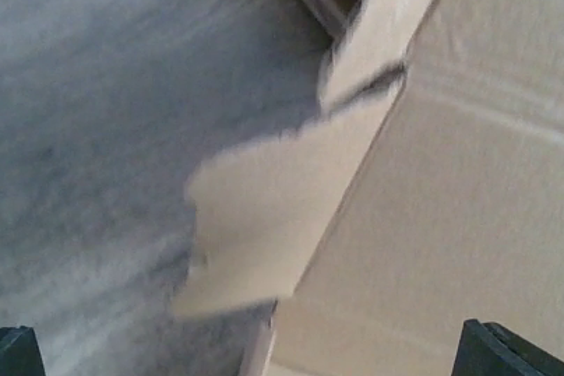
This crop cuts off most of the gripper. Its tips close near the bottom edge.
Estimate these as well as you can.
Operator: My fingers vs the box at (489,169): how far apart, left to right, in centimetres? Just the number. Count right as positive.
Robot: 5.6
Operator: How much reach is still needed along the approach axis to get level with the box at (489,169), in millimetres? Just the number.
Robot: 43
